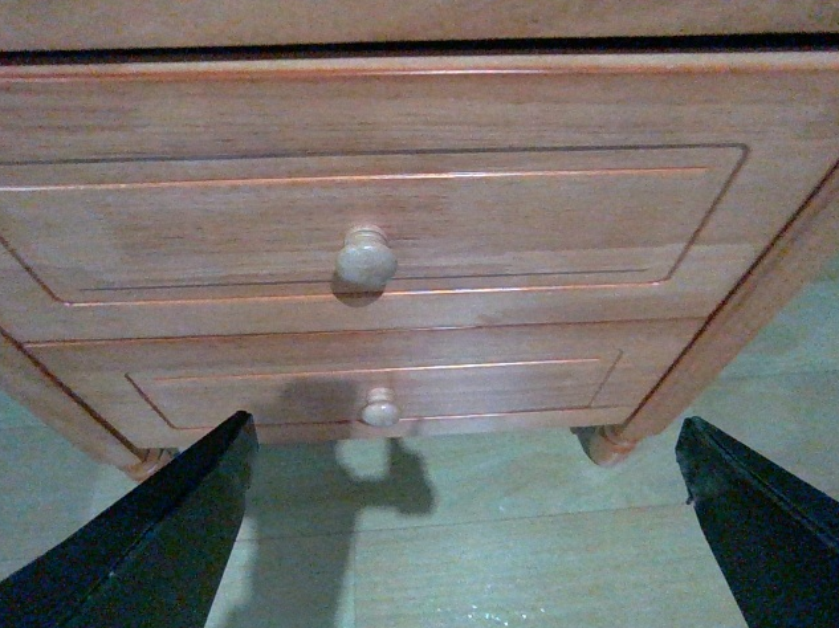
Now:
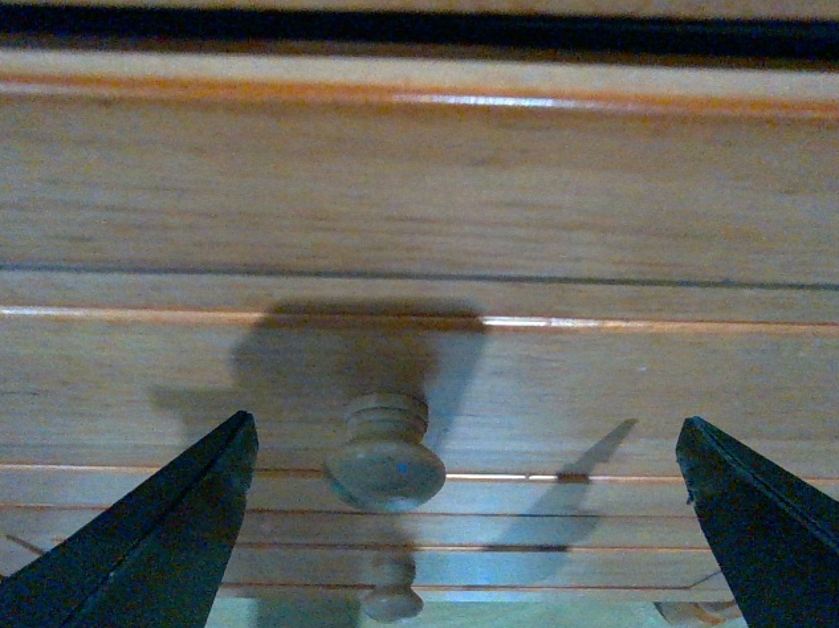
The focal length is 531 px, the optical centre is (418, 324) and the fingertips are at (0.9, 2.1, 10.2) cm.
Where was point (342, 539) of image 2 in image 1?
[346, 363]
